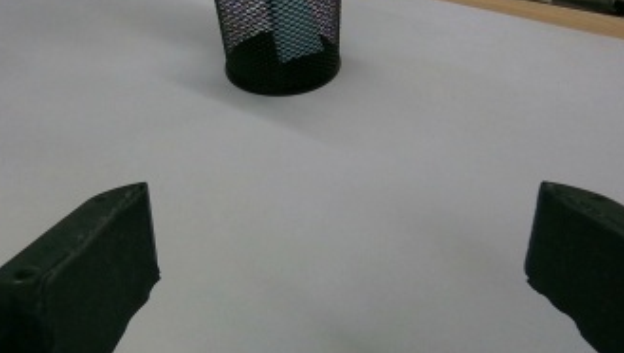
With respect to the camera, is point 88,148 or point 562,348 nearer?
point 562,348

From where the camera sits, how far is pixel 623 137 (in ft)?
0.764

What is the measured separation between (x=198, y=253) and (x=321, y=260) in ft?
0.181

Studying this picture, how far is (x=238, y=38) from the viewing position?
25.4cm

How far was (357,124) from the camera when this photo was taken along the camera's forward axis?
247mm

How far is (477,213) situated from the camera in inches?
7.75

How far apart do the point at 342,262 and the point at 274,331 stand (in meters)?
0.041

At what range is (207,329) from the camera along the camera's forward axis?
6.24 inches

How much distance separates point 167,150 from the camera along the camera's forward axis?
0.235 meters

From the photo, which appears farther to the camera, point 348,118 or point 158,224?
point 348,118

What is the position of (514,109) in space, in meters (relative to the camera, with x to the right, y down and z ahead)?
(0.125, -0.041, 0.254)

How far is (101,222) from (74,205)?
0.157 metres

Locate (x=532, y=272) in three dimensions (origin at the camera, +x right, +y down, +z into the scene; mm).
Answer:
(50, 22, 95)

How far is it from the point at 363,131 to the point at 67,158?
0.561 feet

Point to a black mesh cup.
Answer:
[277,10]

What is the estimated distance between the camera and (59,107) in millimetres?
270

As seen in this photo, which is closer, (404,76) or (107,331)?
(107,331)

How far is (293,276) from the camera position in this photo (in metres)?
0.175
